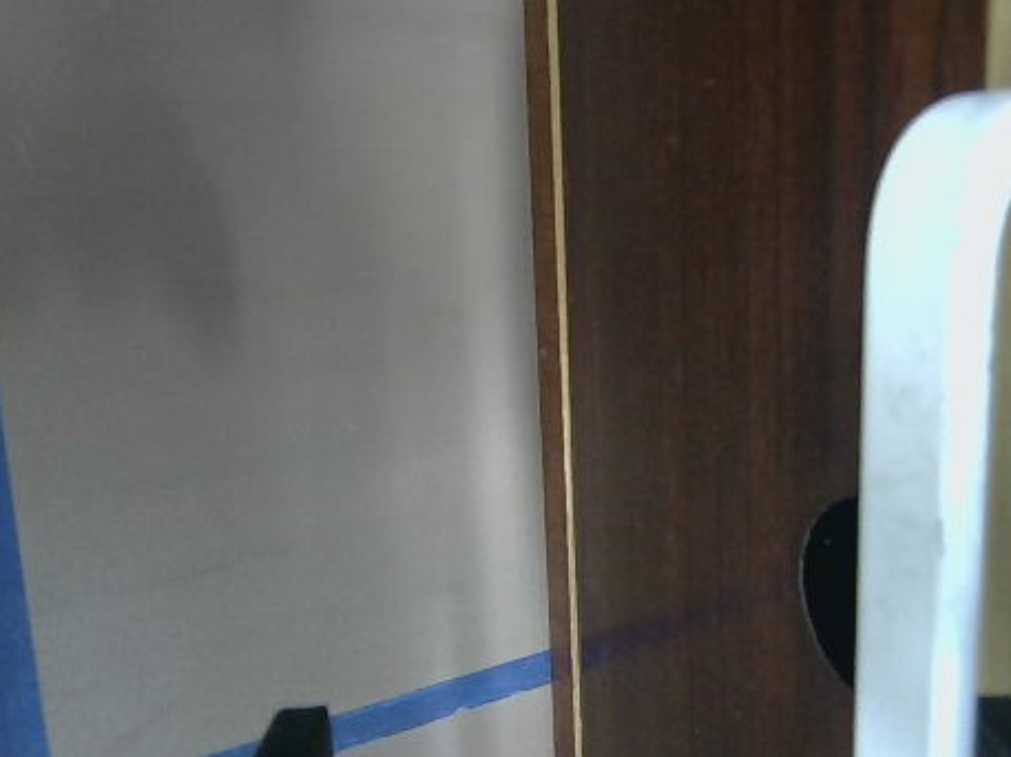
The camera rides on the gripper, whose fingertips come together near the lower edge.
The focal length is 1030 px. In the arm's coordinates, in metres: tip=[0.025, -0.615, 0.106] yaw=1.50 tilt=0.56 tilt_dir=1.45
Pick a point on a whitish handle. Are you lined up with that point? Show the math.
Whitish handle: pixel (959, 164)
Where the gripper would land: (376, 542)
Error right in the image ≈ 0.008 m
Error up in the image ≈ 0.084 m
Image right, in the arm's axes = (cos(yaw), sin(yaw)) = (cos(1.50), sin(1.50)) = (0.071, 0.997)
Image up, in the arm's axes = (-sin(yaw), cos(yaw)) = (-0.997, 0.071)
Move = error right * image right + error up * image up = 0.008 * (0.071, 0.997) + 0.084 * (-0.997, 0.071) = (-0.083, 0.014) m
Target = tip + move = (0.025, -0.615) + (-0.083, 0.014) = (-0.058, -0.601) m
Distance to move = sqrt((-0.083)^2 + 0.014^2) = 0.084 m
Lined up (within 0.02 m)? 0.084 >= 0.02, so no
